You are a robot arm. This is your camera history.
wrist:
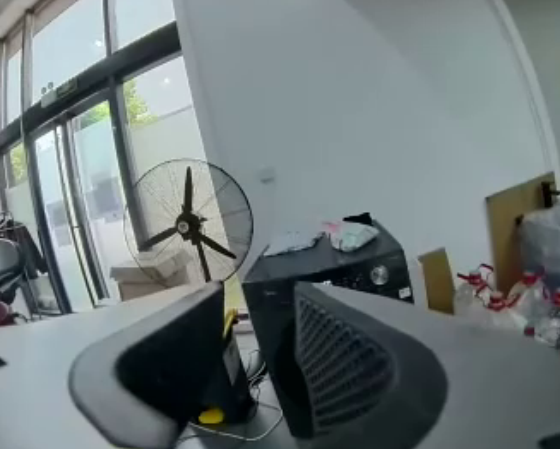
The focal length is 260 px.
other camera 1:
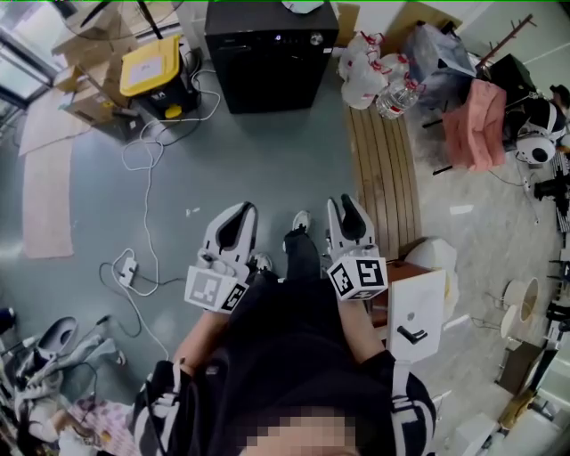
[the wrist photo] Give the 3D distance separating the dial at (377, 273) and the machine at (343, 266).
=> 0.12 metres
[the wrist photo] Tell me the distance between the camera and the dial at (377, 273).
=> 0.91 metres
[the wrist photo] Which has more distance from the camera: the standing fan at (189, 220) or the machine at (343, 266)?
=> the standing fan
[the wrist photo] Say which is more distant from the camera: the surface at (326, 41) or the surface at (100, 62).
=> the surface at (100, 62)
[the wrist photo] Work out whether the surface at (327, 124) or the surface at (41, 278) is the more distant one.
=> the surface at (41, 278)
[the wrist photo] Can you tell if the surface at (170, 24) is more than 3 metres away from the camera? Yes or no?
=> no
